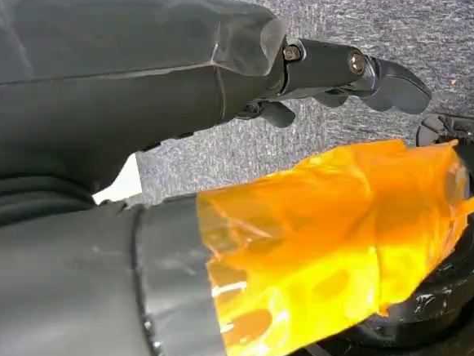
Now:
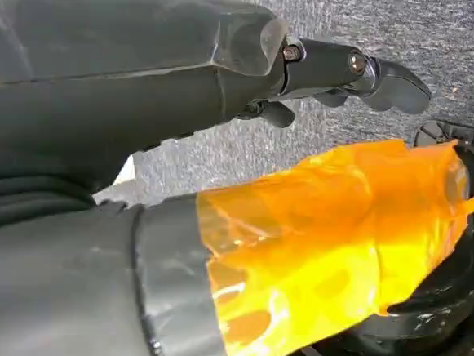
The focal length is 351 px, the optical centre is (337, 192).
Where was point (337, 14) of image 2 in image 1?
[331, 14]
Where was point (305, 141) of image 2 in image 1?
[307, 144]
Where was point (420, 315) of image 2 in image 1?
[419, 296]
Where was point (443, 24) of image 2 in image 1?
[438, 16]
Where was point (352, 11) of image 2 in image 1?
[345, 10]
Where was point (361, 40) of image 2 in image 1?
[357, 38]
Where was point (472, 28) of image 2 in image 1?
[468, 17]
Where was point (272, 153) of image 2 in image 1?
[275, 159]
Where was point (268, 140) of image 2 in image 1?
[270, 146]
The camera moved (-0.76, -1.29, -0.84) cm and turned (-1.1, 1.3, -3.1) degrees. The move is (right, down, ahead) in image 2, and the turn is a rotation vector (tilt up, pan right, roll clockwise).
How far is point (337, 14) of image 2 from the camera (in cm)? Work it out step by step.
Same point in image 1: (331, 14)
Lens distortion: small
Without the rotation = (331, 14) rotated by (1.1, -1.3, 3.1) degrees = (333, 5)
Parallax in y = 5 - 14 = -9 px, too small to triangulate
Estimated depth ≈ 69.1 cm
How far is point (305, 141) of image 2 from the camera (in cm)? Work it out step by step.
Same point in image 1: (307, 144)
Lens distortion: small
Without the rotation = (307, 144) rotated by (1.1, -1.3, 3.1) degrees = (302, 135)
Parallax in y = 135 - 141 = -6 px, too small to triangulate
Estimated depth ≈ 84.3 cm
